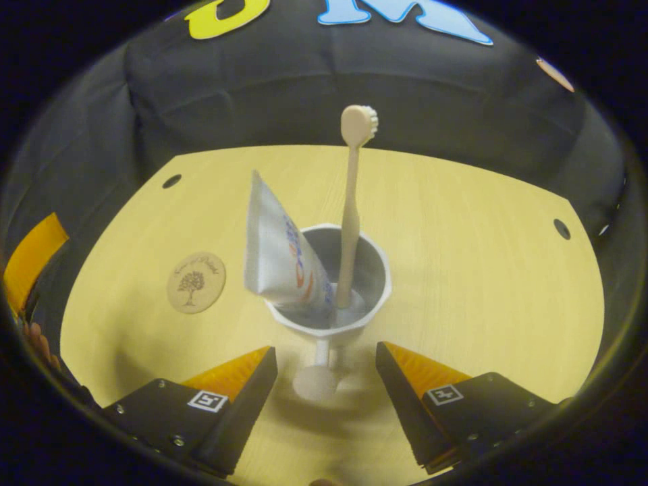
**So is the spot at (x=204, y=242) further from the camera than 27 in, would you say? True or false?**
false

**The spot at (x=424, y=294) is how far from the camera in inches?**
8.1 in

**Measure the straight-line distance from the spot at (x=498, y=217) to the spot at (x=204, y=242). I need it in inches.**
18.0 in

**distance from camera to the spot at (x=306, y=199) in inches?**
12.7 in

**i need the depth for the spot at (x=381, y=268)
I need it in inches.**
5.1 in

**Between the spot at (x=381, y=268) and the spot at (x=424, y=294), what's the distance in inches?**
4.4 in

